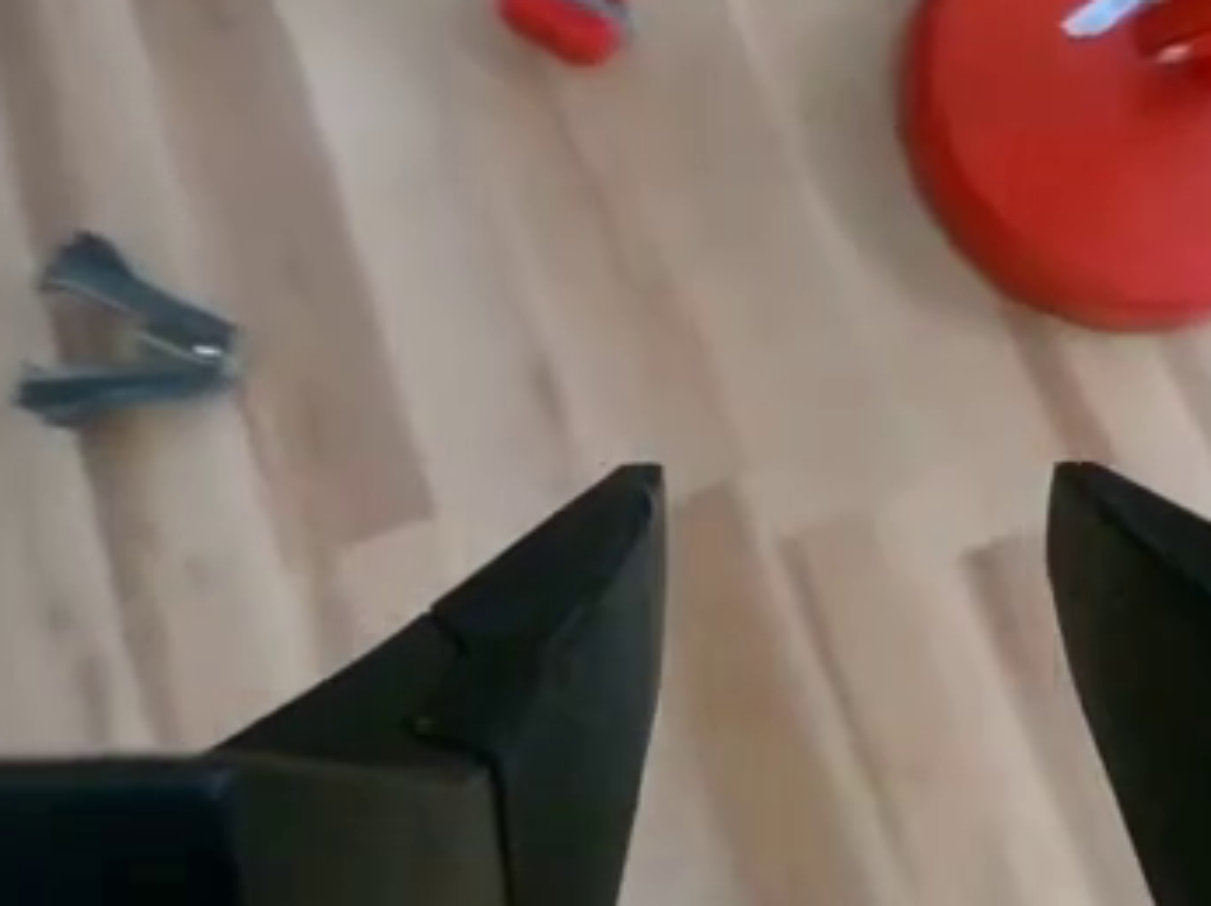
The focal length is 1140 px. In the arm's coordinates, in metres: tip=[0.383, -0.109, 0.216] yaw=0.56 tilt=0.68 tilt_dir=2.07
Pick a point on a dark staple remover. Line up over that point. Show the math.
Dark staple remover: pixel (180, 341)
Spot straight below the gripper: (763, 630)
Offset right in the image ≈ -0.163 m
Offset up in the image ≈ 0.075 m
Image right, in the arm's axes = (cos(yaw), sin(yaw)) = (cos(0.56), sin(0.56)) = (0.847, 0.531)
Image up, in the arm's axes = (-sin(yaw), cos(yaw)) = (-0.531, 0.847)
Move = offset right · image right + offset up · image up = -0.163 · (0.847, 0.531) + 0.075 · (-0.531, 0.847) = (-0.178, -0.023) m
Target = tip + move = (0.383, -0.109) + (-0.178, -0.023) = (0.205, -0.132) m
Distance to move = √((-0.178)² + (-0.023)²) = 0.179 m
Lined up already (within 0.02 m)? 0.179 ≥ 0.02, so no
